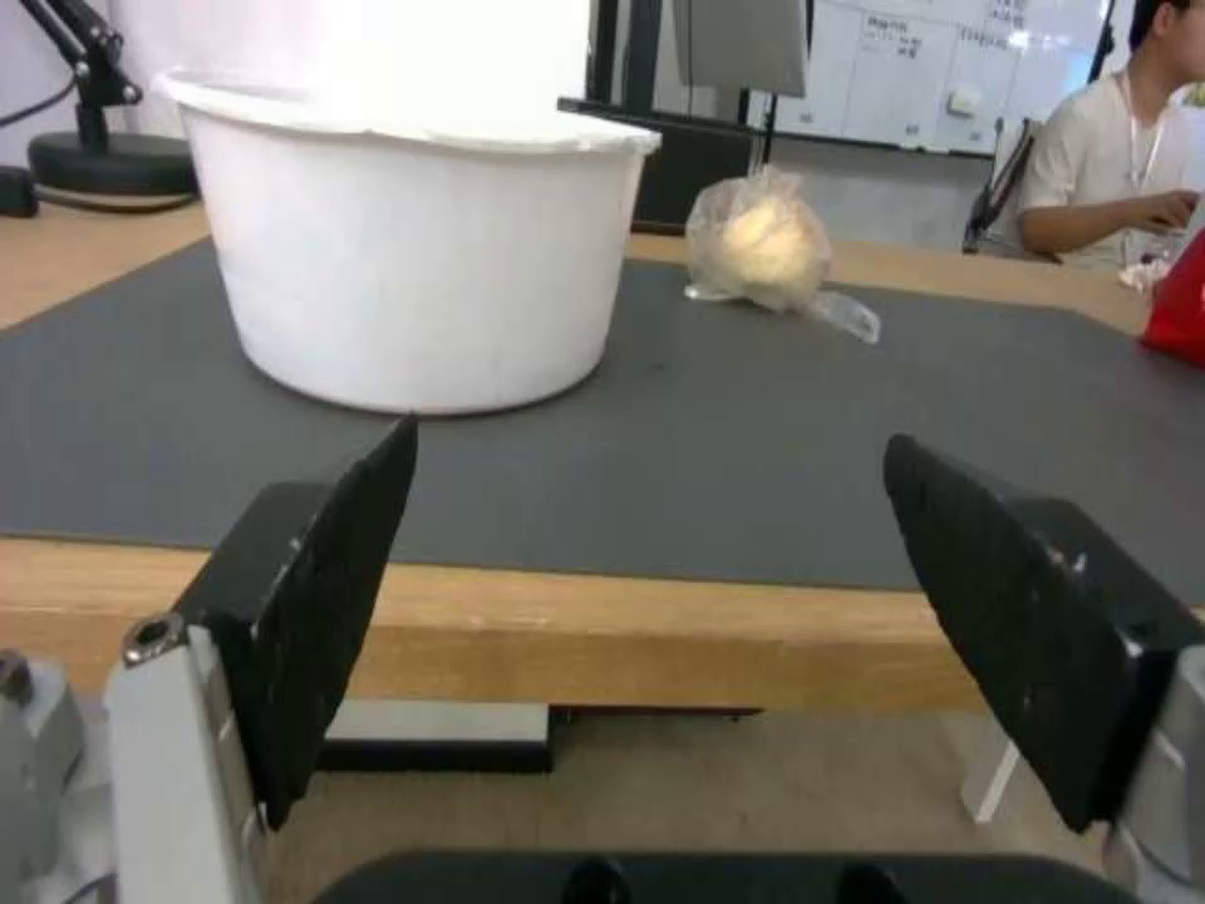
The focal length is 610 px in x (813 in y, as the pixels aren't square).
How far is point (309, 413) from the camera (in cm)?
27.0
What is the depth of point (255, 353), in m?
0.28
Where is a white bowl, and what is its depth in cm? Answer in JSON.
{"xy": [413, 250], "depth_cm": 23.7}
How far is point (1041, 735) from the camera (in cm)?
8.9
